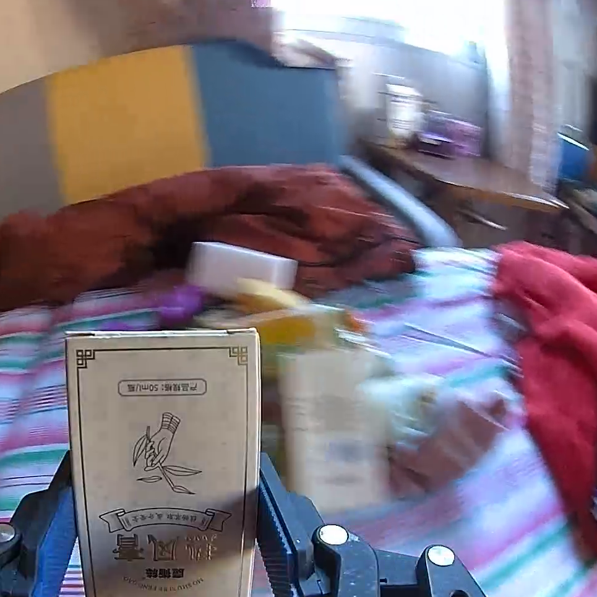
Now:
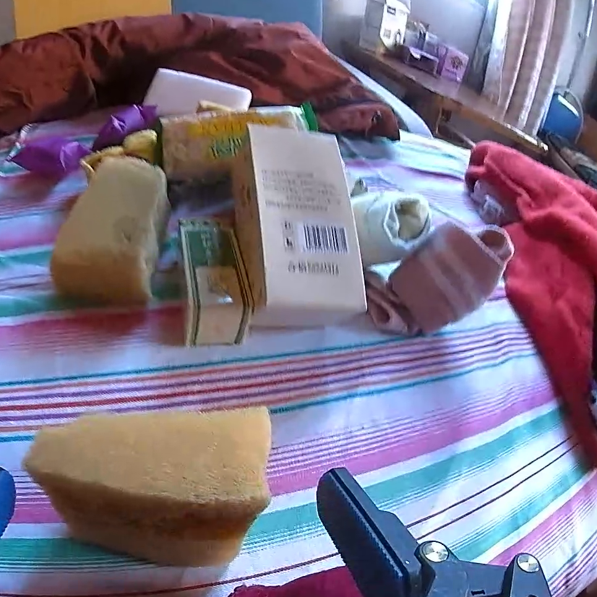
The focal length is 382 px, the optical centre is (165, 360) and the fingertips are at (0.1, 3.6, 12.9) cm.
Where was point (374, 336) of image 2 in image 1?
[393, 506]
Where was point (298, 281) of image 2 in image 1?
[329, 493]
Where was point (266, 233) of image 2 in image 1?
[306, 455]
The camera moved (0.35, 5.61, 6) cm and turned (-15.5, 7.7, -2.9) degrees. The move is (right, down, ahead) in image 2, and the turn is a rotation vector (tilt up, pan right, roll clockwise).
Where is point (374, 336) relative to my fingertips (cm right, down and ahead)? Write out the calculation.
In image 1: (393, 506)
Lens distortion: too large to triangulate
Depth ≈ 19.7 cm
Right of the camera ≈ 12.1 cm
Down from the camera ≈ -1.4 cm
Offset = (right, down, depth) - fingertips = (12.1, -1.4, 19.7) - (0.1, 3.6, 12.9) = (12.0, -5.0, 6.8) cm
Between the fingers? no
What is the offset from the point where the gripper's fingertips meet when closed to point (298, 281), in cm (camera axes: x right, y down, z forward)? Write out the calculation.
In image 1: (329, 493)
Lens distortion: too large to triangulate
Depth ≈ 15.3 cm
Right of the camera ≈ 5.7 cm
Down from the camera ≈ -3.3 cm
Offset = (right, down, depth) - fingertips = (5.7, -3.3, 15.3) - (0.1, 3.6, 12.9) = (5.6, -6.9, 2.4) cm
Between the fingers? no
